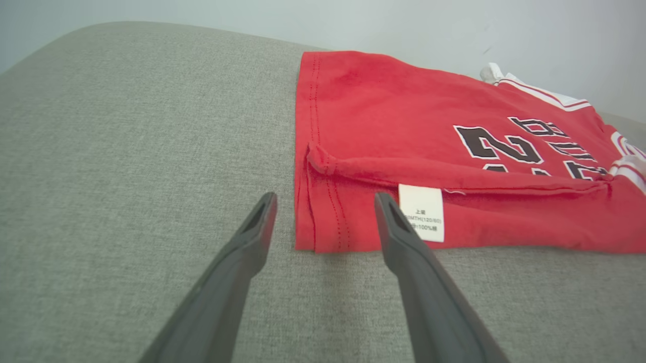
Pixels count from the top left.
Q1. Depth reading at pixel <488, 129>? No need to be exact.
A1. 22 cm

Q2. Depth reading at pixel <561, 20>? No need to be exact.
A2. 41 cm

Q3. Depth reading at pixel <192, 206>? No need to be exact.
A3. 13 cm

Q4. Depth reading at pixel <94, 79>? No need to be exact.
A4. 19 cm

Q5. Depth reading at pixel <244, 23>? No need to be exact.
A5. 42 cm

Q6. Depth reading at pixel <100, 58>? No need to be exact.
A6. 21 cm

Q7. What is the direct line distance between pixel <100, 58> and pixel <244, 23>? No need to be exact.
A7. 27 cm

